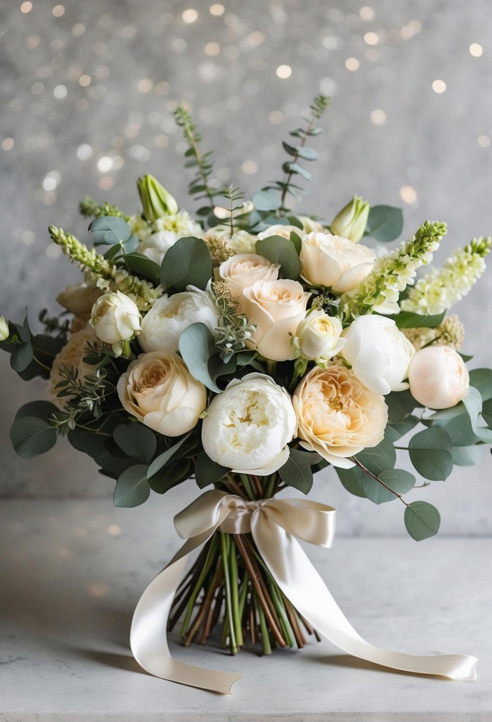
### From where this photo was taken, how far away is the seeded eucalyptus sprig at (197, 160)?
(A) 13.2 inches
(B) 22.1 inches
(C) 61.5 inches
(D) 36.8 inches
(D) 36.8 inches

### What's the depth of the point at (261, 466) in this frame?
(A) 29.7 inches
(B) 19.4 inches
(A) 29.7 inches

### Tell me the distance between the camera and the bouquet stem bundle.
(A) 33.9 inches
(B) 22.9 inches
(A) 33.9 inches

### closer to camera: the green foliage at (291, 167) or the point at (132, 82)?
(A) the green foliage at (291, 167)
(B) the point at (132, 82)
(A) the green foliage at (291, 167)

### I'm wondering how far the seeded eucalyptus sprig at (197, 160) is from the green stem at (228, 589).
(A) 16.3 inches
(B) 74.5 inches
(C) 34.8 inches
(A) 16.3 inches

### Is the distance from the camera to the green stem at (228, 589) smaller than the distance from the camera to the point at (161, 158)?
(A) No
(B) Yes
(B) Yes

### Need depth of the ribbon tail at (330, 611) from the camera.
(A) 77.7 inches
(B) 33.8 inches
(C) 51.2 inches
(B) 33.8 inches

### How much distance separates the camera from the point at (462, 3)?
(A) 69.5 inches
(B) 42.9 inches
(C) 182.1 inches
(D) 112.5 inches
(B) 42.9 inches

